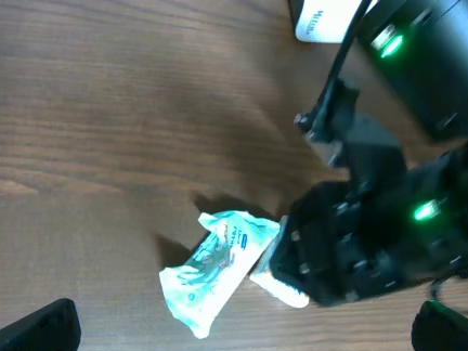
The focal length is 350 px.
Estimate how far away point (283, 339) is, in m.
0.33
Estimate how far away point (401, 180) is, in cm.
18.6
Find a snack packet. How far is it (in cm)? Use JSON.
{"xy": [199, 283], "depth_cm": 29.6}
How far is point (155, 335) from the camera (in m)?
0.31
